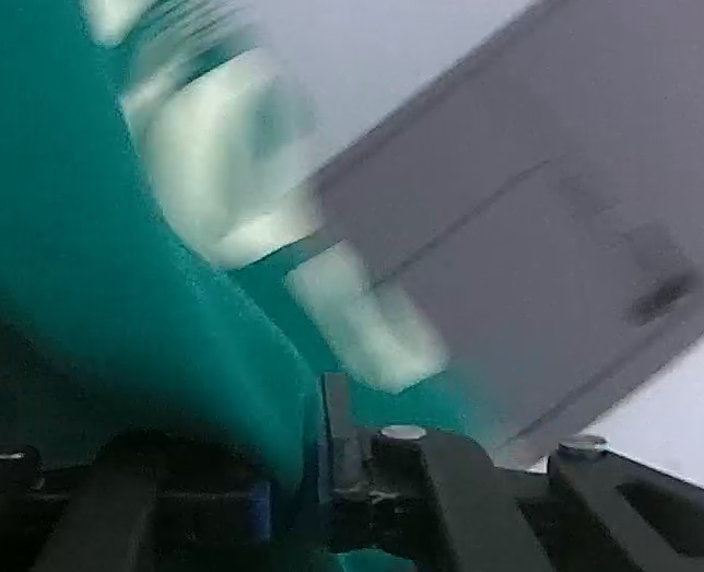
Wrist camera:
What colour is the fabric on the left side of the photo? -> The fabric is teal green.
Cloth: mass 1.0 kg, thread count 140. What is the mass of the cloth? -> The cloth has a mass of 1.0 kg.
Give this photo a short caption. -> Gripper holding up printed cloth
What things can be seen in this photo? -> There is some cloth with pale blurry markings, a flat panel that looks like a door, a pale wall and the black parts of a gripper.
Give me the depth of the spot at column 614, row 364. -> 1.54 m
